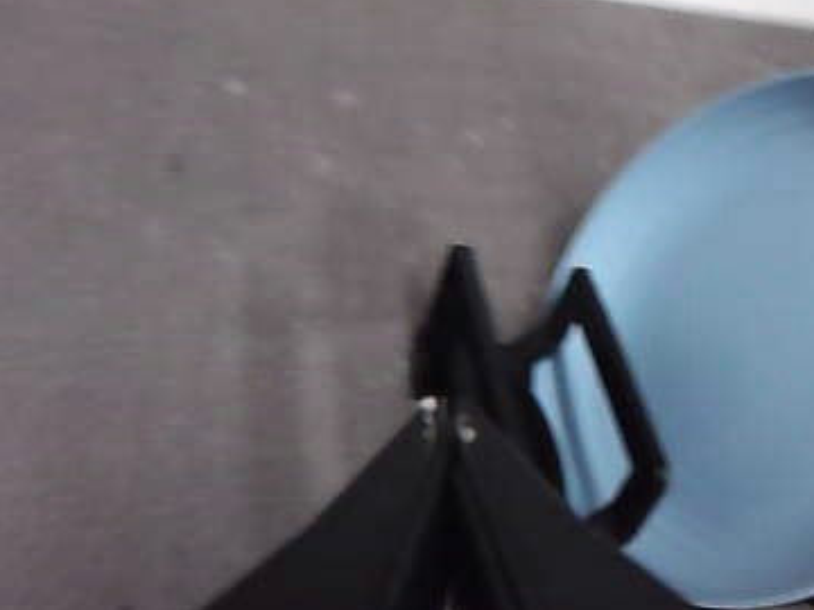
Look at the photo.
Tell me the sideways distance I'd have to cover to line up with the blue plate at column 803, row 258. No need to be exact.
Estimate: 137 mm to the right.
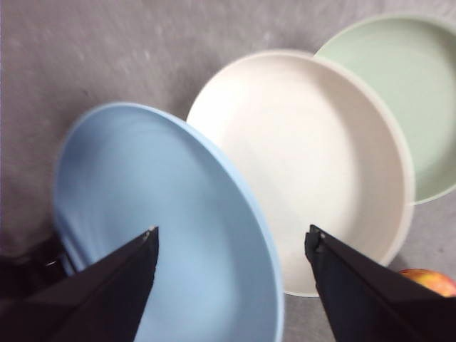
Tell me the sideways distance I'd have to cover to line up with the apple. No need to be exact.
Estimate: 204 mm to the right.
